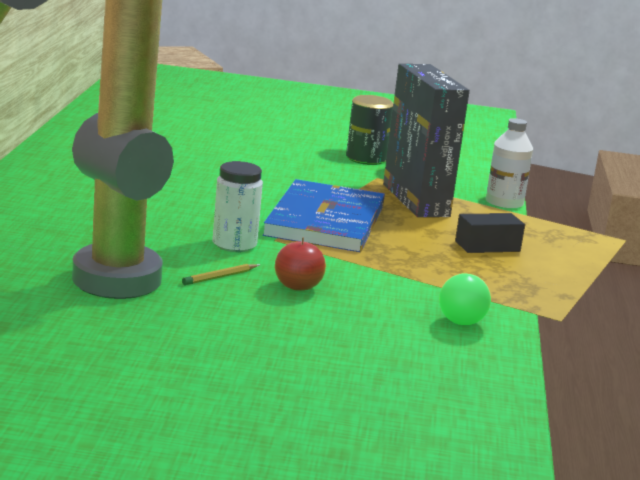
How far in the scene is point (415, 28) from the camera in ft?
17.138

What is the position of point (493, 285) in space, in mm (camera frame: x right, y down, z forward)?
(244, 64, 1752)

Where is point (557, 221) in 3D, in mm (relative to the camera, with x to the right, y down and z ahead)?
(876, -68, 4596)

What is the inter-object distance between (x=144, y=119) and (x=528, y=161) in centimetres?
76.4

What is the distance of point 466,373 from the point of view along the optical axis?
149.1 cm

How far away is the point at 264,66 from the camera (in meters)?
5.502

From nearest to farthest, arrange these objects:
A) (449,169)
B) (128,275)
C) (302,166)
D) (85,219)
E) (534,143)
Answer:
(128,275) → (85,219) → (449,169) → (302,166) → (534,143)

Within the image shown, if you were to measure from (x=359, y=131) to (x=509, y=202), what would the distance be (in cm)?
30.3

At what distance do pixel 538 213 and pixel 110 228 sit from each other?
3271 millimetres

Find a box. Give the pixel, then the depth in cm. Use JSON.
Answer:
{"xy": [489, 232], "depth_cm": 185.5}

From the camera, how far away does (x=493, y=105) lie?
5.218 metres

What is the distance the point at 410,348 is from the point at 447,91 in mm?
526

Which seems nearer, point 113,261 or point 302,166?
point 113,261

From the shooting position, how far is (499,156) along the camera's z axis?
205.1 cm

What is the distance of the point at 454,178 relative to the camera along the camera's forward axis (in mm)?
1973

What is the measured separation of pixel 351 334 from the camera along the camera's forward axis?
1.558m

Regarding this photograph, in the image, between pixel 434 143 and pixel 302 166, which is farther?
pixel 302 166

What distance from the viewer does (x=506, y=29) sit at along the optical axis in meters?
5.100
